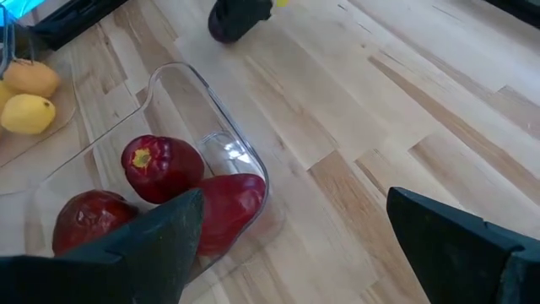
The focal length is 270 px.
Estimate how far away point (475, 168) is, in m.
0.244
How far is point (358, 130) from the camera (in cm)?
28.7
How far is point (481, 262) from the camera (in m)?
0.065
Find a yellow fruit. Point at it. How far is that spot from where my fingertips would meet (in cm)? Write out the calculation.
Where the fingertips would meet: pixel (302, 200), depth ≈ 10.9 cm
Yellow fruit: pixel (29, 113), depth ≈ 38.7 cm
Forward = object depth − fingertip depth = 38.7 − 10.9 = 27.8 cm
Right of the fingertips ≈ -36.2 cm
Down from the fingertips ≈ -7.6 cm
Straight-line distance = √(forward² + right² + down²) = √(27.8² + (-36.2)² + (-7.6)²) = 46.3 cm
